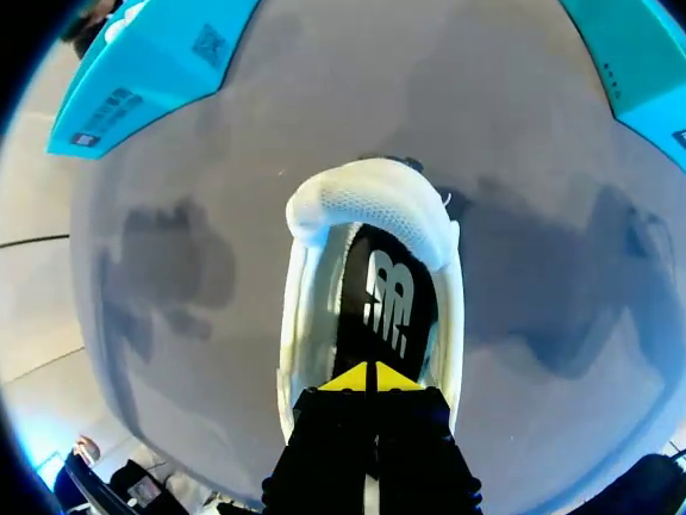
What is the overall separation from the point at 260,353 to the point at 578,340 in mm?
288

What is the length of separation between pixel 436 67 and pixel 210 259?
0.832 feet

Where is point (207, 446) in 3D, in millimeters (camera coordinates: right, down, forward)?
(-213, 270, 252)

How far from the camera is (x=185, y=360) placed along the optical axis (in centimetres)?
23.2

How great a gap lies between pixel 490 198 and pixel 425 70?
11.6cm

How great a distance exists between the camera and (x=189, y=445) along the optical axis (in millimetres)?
267

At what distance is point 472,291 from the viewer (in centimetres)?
16.0

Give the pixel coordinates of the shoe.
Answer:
(305,324)

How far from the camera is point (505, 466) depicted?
0.160m

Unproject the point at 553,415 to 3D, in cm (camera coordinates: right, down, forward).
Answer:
(20.6, 15.8, 14.5)

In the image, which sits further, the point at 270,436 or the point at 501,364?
the point at 270,436

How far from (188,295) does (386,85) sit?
26.0 cm

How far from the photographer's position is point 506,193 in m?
0.148

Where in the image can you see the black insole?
(386, 291)

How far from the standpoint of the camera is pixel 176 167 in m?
0.212

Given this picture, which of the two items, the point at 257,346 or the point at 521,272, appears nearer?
the point at 521,272

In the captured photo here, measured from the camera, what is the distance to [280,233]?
0.618ft

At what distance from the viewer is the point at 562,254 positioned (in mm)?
140

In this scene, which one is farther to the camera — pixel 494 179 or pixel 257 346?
pixel 257 346
